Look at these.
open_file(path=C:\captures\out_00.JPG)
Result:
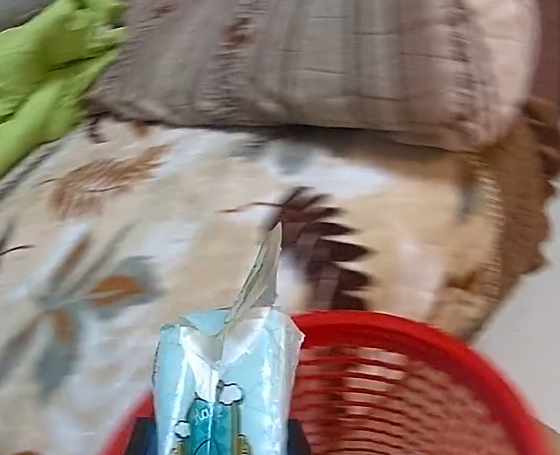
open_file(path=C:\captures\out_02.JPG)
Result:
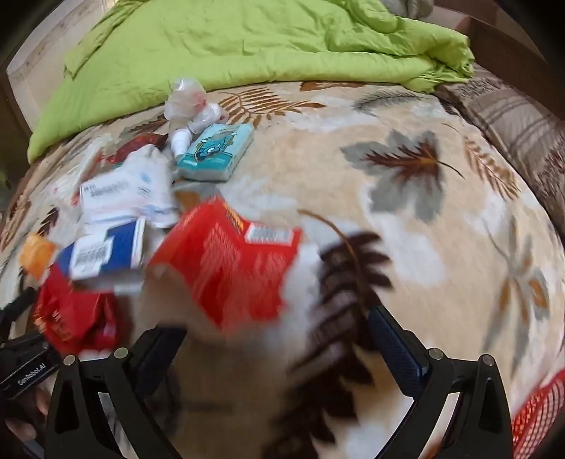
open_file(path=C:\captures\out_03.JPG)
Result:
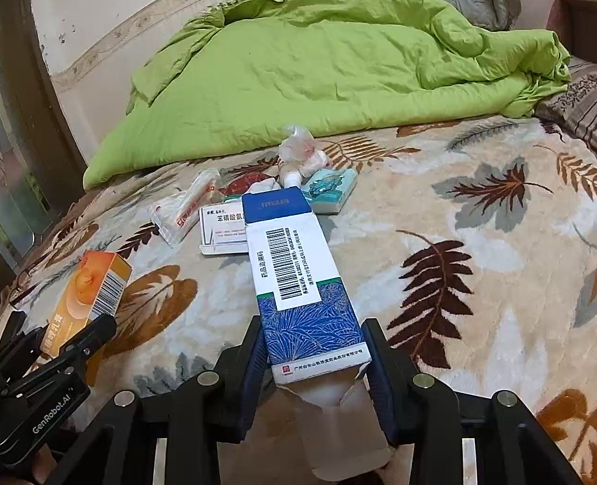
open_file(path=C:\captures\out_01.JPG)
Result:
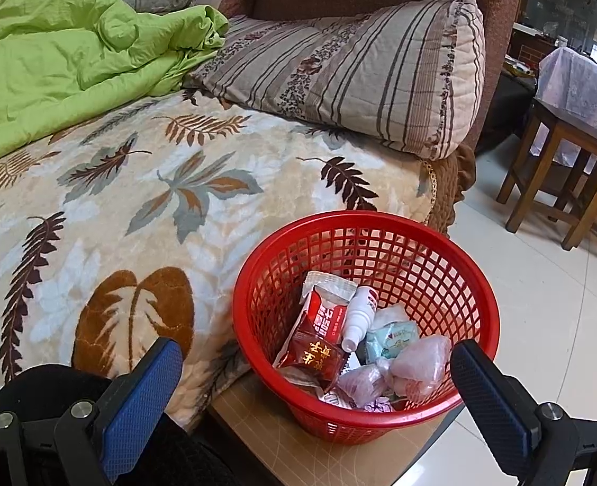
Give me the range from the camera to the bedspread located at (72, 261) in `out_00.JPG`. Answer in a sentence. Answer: The range from the camera to the bedspread located at (72, 261) in `out_00.JPG` is 35.9 centimetres.
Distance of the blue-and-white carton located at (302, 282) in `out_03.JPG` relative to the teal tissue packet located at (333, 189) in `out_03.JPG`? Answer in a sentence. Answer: The teal tissue packet located at (333, 189) in `out_03.JPG` and the blue-and-white carton located at (302, 282) in `out_03.JPG` are 21.5 centimetres apart.
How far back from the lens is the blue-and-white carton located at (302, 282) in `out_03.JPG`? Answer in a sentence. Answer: Looking through the camera, the blue-and-white carton located at (302, 282) in `out_03.JPG` is about 11.6 centimetres away.
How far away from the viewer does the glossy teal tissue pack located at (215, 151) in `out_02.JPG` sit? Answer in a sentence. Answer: The depth of the glossy teal tissue pack located at (215, 151) in `out_02.JPG` is 18.0 centimetres.
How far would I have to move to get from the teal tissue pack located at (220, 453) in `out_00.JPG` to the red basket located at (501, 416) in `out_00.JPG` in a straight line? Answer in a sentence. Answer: Between the teal tissue pack located at (220, 453) in `out_00.JPG` and the red basket located at (501, 416) in `out_00.JPG`, the distance is 13.0 centimetres.
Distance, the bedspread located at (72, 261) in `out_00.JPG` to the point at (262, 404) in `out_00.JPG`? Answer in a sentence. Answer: Measured point to point, the bedspread located at (72, 261) in `out_00.JPG` and the point at (262, 404) in `out_00.JPG` are 30.9 centimetres apart.
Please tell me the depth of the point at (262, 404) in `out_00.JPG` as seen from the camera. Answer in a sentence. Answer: The camera's distance to the point at (262, 404) in `out_00.JPG` comes out to 10.3 centimetres.
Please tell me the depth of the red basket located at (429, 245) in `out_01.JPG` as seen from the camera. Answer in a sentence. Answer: The distance from the camera to the red basket located at (429, 245) in `out_01.JPG` is 29.7 centimetres.
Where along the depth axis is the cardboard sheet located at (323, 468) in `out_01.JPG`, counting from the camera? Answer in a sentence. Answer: From where the picture was taken, the cardboard sheet located at (323, 468) in `out_01.JPG` is about 28.4 centimetres away.
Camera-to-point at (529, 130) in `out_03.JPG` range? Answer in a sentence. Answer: From where the picture was taken, the point at (529, 130) in `out_03.JPG` is about 35.3 centimetres away.
